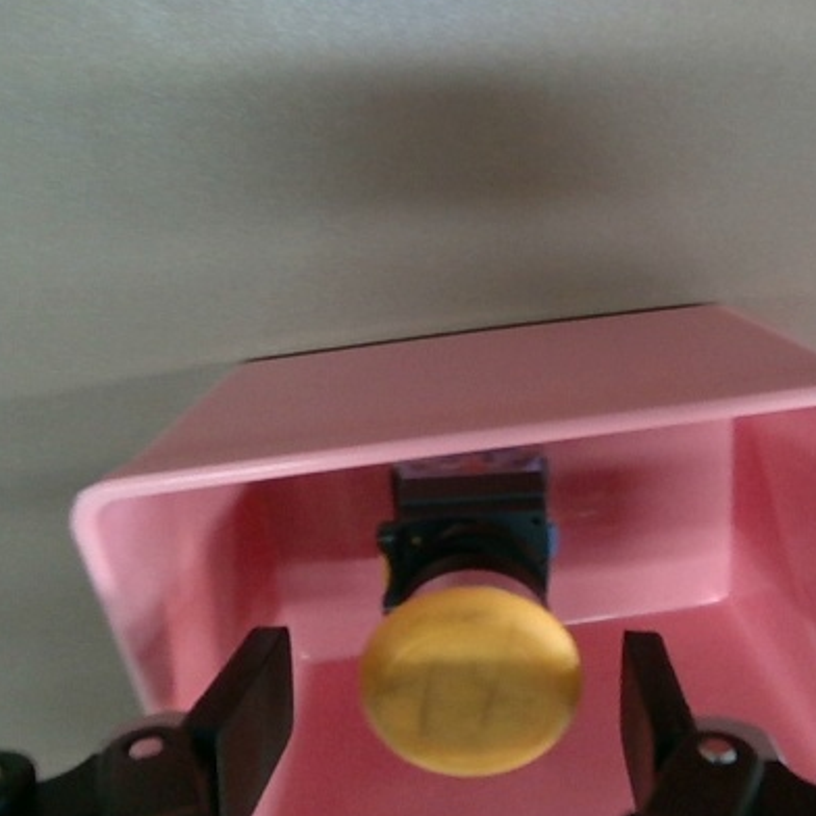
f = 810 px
<question>0.6 in of clearance, enough for the yellow button? (yes/no)</question>
<answer>no</answer>
<question>Guess how far the yellow button is from the lens. (Unit: inches)</question>
<answer>Depth: 5.3 in.</answer>
<question>What's the z-distance of the pink bin from the camera (inches)?</question>
<answer>Approximately 8.6 in.</answer>
<question>how far away is the yellow button at <471, 669> from the pink bin at <733, 467>
(Unit: inches)</question>
<answer>About 4.3 in.</answer>
